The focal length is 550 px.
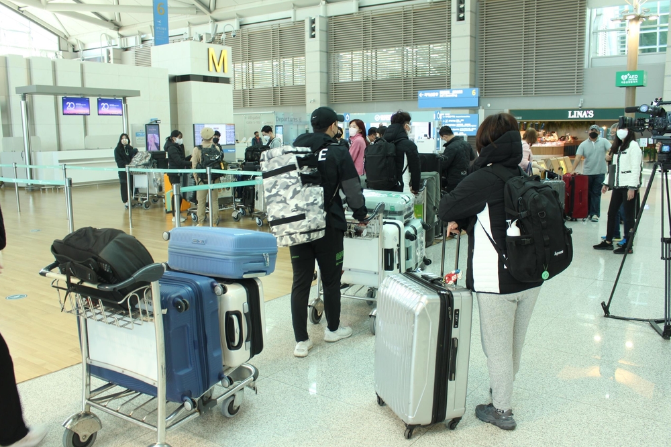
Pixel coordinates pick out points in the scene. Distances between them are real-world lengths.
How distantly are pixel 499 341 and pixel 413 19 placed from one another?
1959 centimetres

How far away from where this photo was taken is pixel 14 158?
14874 millimetres

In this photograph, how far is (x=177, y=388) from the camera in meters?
2.36

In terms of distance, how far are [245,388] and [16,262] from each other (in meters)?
4.50

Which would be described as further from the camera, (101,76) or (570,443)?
(101,76)

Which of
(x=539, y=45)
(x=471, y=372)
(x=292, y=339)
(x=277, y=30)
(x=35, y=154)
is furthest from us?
(x=277, y=30)

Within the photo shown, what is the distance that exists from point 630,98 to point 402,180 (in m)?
13.7

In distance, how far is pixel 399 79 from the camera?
20.9 m

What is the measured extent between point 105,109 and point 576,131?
14733 mm

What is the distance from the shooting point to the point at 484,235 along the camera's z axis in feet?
8.31

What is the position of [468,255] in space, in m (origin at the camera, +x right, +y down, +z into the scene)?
(0.64, 0.15, 2.63)

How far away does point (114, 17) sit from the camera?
26.4m

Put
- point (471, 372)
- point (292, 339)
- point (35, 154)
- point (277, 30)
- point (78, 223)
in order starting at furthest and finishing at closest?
point (277, 30), point (35, 154), point (78, 223), point (292, 339), point (471, 372)

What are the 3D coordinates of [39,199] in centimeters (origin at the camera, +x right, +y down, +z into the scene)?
(-680, -56, 1257)

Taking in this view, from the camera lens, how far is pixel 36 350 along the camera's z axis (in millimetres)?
3651

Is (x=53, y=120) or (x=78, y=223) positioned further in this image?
(x=53, y=120)

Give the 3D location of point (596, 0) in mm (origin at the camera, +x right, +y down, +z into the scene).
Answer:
(8212, -7008, 17272)

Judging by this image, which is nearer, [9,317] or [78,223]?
[9,317]

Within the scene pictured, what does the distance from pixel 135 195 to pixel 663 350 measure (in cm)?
1022

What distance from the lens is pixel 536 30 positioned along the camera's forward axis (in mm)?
18173

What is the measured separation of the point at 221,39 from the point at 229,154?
29.8ft

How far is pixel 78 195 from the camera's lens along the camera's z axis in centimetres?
1348

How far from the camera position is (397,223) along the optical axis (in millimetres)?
4060
